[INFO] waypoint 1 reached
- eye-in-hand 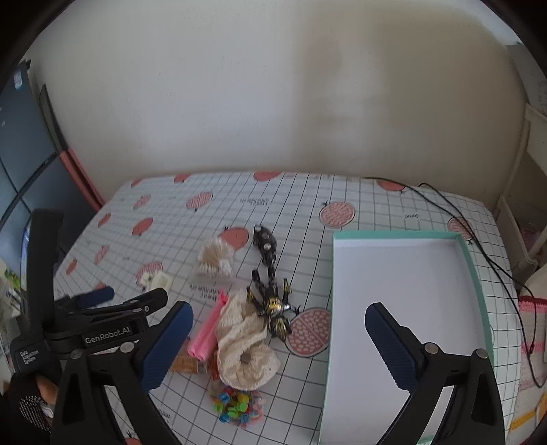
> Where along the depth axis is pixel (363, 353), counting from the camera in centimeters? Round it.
21
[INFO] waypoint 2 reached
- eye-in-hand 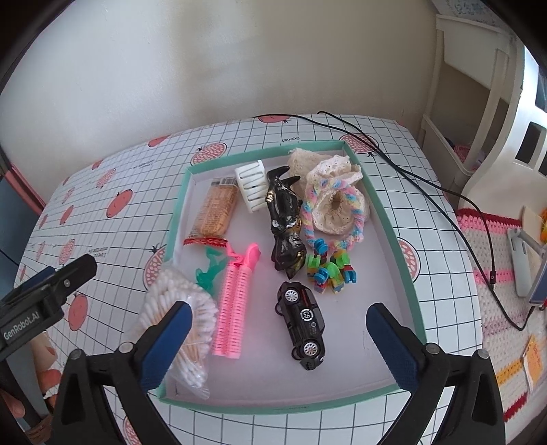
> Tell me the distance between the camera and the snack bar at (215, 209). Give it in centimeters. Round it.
23
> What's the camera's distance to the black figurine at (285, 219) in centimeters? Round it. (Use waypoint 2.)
19
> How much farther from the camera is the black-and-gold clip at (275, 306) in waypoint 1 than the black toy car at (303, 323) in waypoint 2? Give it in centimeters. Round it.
10
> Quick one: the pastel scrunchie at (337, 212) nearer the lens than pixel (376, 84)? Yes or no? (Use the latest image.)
Yes.
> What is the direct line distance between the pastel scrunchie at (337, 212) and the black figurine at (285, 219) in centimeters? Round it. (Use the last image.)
6
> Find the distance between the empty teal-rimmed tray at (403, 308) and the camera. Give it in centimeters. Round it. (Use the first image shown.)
24
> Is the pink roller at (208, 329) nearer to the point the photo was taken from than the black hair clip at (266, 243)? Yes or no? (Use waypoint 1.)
Yes.
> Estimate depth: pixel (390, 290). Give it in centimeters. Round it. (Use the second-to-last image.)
26
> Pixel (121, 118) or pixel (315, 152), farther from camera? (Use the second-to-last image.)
pixel (121, 118)
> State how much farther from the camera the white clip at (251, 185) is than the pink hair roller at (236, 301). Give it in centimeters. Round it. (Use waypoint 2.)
4
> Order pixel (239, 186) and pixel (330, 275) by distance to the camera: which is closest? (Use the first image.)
pixel (330, 275)
